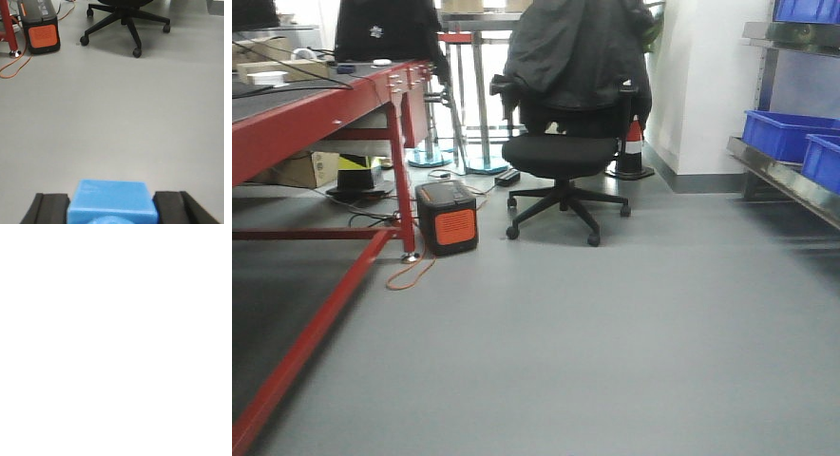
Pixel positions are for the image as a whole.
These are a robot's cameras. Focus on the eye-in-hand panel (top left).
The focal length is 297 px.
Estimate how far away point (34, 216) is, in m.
0.109
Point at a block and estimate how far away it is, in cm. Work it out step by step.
Pixel: (109, 207)
Edge pixels: (69, 206), (157, 223)
Size in pixels = sqrt((157 - 69)^2 + (223 - 206)^2) = 90 px
Physical size: about 3.2 cm
Distance from the camera = focal length * physical size / size in pixels = 297 * 3.2 / 90 = 10.6 cm
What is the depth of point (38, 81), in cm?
178.2
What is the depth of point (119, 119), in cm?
159.7
